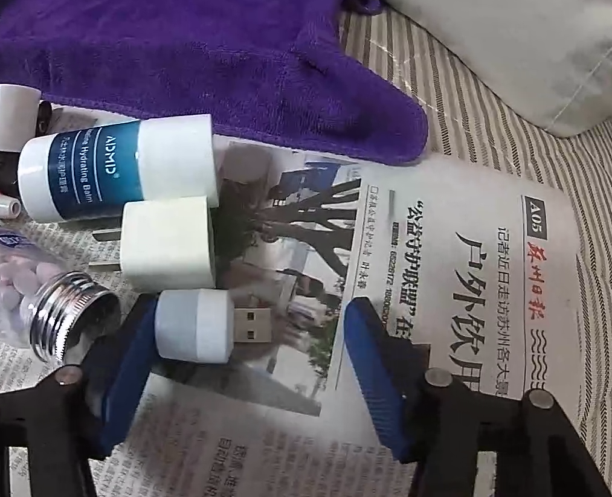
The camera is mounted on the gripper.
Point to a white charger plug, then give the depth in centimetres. [167, 245], 11 centimeters
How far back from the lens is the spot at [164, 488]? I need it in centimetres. That's 9 centimeters.
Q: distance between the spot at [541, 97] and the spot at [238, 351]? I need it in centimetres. 22 centimeters or so.
